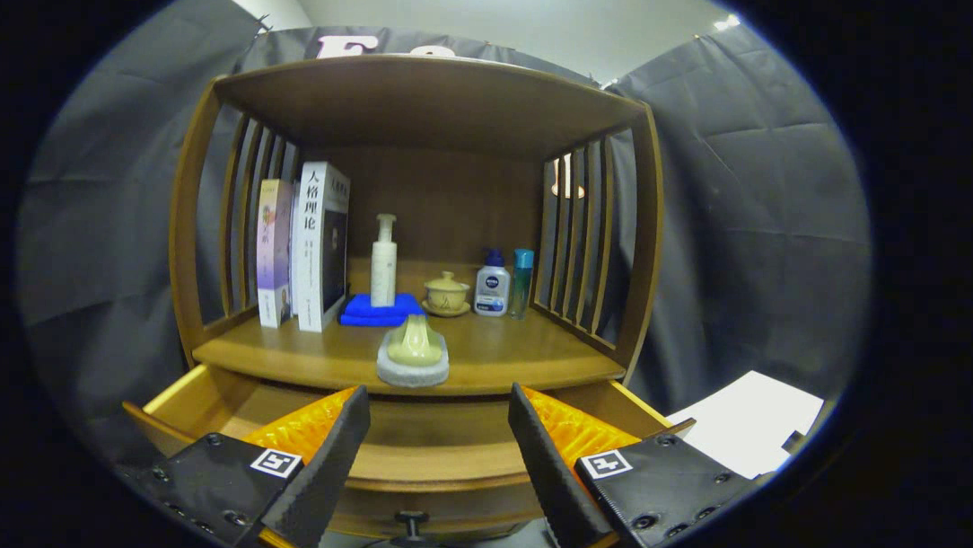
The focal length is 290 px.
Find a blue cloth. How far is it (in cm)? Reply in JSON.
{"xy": [379, 316], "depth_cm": 44.5}
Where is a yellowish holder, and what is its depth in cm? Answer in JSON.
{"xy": [415, 342], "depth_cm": 28.1}
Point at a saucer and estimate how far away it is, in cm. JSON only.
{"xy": [447, 313], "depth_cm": 50.3}
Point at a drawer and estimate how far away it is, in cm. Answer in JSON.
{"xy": [404, 443], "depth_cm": 29.6}
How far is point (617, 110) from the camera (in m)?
0.28
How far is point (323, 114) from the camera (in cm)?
36.4
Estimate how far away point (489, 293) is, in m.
0.53
